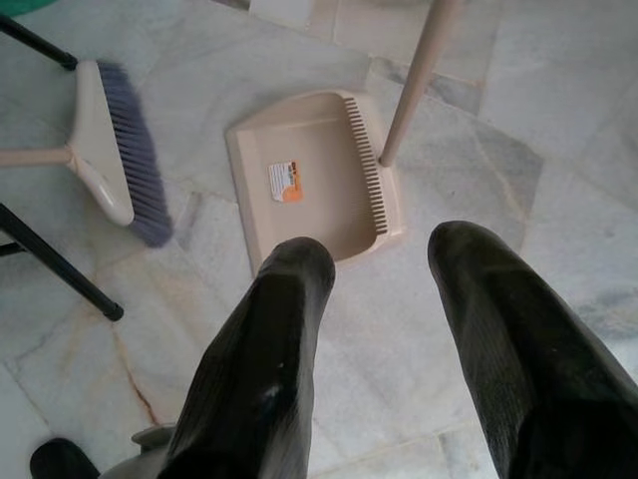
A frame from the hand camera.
From the camera, how far is the cream dustpan at <314, 176>? Roughly is fine.
=> about 64 centimeters
From the camera, how far is the long upright handle at <419, 69>? Roughly is fine.
=> about 32 centimeters
From the camera, how far is the surface at <132, 161>? Roughly is fine.
=> about 60 centimeters
From the camera, how far is the surface at <360, 314>? Roughly is fine.
=> about 63 centimeters
